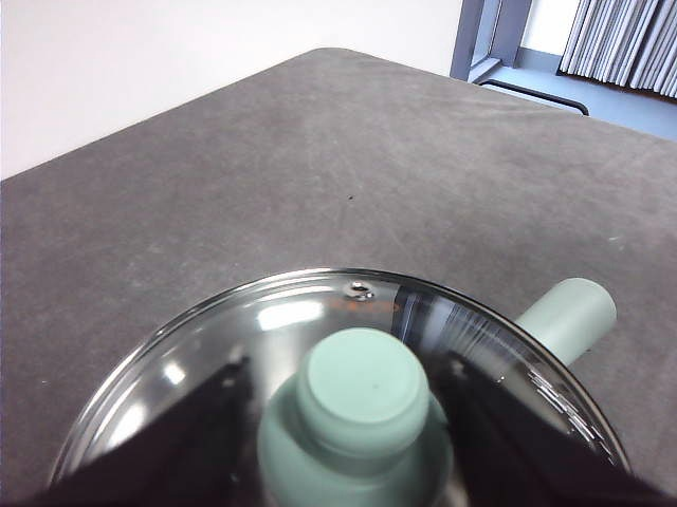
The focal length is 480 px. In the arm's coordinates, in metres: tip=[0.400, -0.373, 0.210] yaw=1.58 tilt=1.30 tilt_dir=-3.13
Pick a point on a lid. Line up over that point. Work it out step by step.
Lid: at (267, 321)
Going straight down, the gripper lands at: (350, 369)
Gap right in the picture ≈ -0.031 m
Gap up in the picture ≈ 0.045 m
Picture right, in the arm's axes = (cos(yaw), sin(yaw)) = (cos(1.58), sin(1.58)) = (-0.009, 1.000)
Picture up, in the arm's axes = (-sin(yaw), cos(yaw)) = (-1.000, -0.009)
Move = gap right * picture right + gap up * picture up = -0.031 * (-0.009, 1.000) + 0.045 * (-1.000, -0.009) = (-0.045, -0.031) m
Target = tip + move = (0.400, -0.373) + (-0.045, -0.031) = (0.355, -0.404) m
Length of the move = sqrt((-0.045)^2 + (-0.031)^2) = 0.055 m
Lined up before moving (within 0.02 m)? 0.055 >= 0.02, so no
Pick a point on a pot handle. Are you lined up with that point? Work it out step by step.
Pot handle: at (574, 314)
Going straight down, the gripper lands at: (350, 369)
Gap right in the picture ≈ 0.104 m
Gap up in the picture ≈ 0.083 m
Picture right, in the arm's axes = (cos(yaw), sin(yaw)) = (cos(1.58), sin(1.58)) = (-0.009, 1.000)
Picture up, in the arm's axes = (-sin(yaw), cos(yaw)) = (-1.000, -0.009)
Move = gap right * picture right + gap up * picture up = 0.104 * (-0.009, 1.000) + 0.083 * (-1.000, -0.009) = (-0.084, 0.103) m
Target = tip + move = (0.400, -0.373) + (-0.084, 0.103) = (0.316, -0.270) m
Length of the move = sqrt((-0.084)^2 + 0.103^2) = 0.133 m
Lined up (within 0.02 m)? 0.133 >= 0.02, so no
